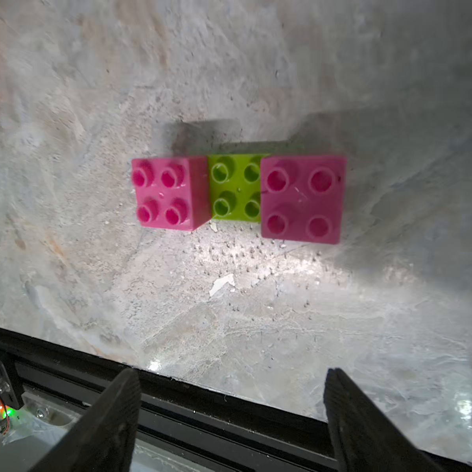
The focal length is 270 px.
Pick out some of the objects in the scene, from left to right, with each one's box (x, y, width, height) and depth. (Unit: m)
1. pink toy brick: [132, 156, 80, 75], 0.128 m
2. lime green toy brick: [208, 154, 59, 68], 0.135 m
3. pink toy brick: [260, 155, 86, 89], 0.106 m

